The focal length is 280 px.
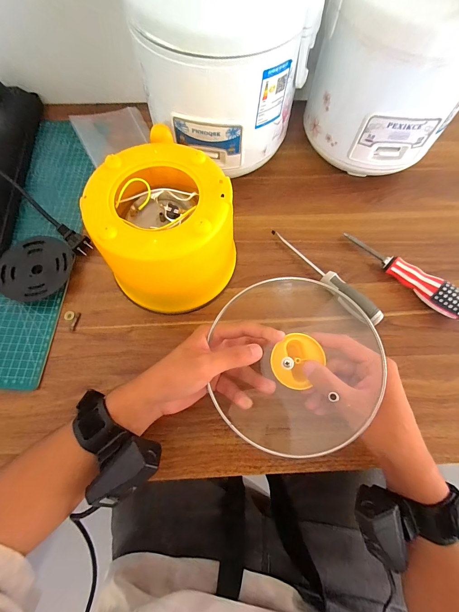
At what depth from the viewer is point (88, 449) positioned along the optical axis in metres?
0.262

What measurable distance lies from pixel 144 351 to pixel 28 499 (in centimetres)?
17.0

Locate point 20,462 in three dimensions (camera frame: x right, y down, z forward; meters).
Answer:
(-0.195, 0.147, 0.264)

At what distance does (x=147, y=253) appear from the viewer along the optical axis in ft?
0.909

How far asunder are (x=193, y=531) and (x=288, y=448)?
8.88 inches

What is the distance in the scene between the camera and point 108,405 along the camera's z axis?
269mm

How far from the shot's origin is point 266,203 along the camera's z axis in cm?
43.5

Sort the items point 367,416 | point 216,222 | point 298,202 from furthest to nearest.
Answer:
point 298,202, point 216,222, point 367,416

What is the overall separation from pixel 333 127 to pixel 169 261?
317 mm

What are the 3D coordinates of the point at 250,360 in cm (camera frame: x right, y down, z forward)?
(2.0, 5.2, 26.8)

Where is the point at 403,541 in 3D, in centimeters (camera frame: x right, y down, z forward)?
(15.4, 20.8, 25.0)

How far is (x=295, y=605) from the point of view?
0.344m

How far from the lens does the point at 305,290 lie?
14.78 inches

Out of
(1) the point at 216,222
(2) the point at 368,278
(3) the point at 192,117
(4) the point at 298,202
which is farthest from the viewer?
(4) the point at 298,202

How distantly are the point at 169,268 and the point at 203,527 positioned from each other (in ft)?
1.259

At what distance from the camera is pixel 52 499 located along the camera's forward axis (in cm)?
25.5

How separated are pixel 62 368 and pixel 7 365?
67mm

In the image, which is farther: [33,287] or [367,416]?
[33,287]

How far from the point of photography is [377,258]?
394 mm

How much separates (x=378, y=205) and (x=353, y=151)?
3.68 inches

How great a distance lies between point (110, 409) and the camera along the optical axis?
0.267 meters

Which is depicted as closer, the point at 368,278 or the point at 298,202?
the point at 368,278

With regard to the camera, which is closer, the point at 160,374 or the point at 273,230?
the point at 160,374
